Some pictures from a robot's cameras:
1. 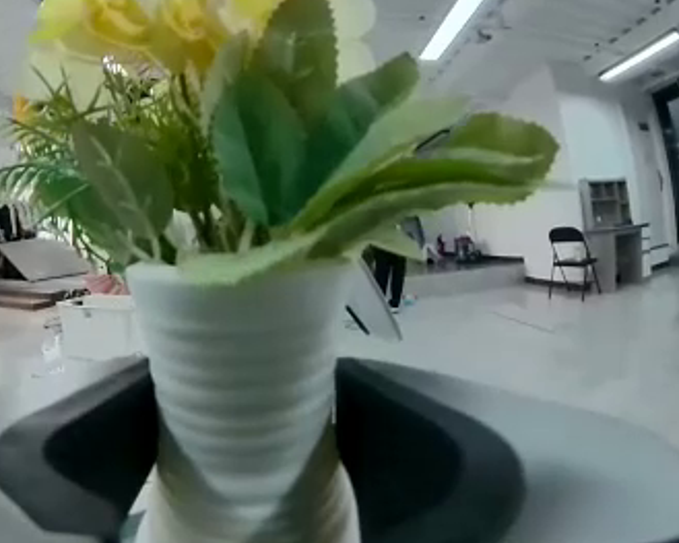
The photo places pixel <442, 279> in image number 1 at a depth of 444 centimeters.
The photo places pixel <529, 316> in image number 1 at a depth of 301 centimeters.
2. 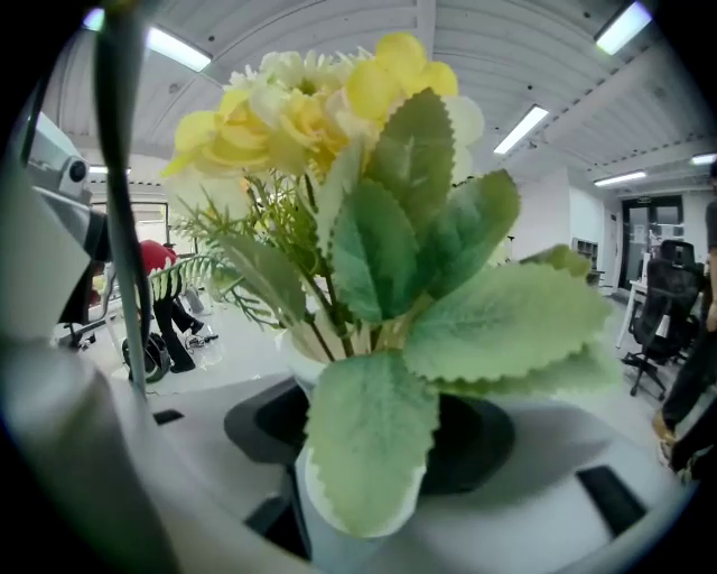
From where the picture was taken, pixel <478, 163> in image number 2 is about 284 centimeters away.
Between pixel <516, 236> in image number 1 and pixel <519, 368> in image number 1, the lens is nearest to pixel <519, 368> in image number 1.
